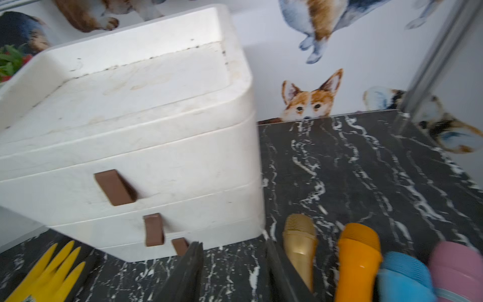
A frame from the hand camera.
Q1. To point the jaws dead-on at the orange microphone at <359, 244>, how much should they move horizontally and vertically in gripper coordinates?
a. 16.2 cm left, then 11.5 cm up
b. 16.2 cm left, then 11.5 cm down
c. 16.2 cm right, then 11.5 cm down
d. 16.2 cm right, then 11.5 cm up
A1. c

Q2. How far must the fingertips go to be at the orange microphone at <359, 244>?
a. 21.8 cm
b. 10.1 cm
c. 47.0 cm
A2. a

